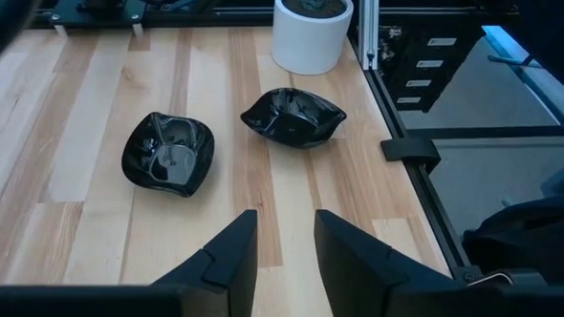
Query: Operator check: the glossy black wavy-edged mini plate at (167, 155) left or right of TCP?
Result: Left.
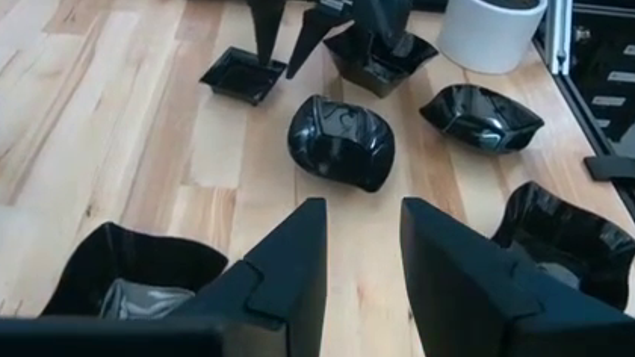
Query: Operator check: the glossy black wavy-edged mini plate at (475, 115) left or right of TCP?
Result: Right.
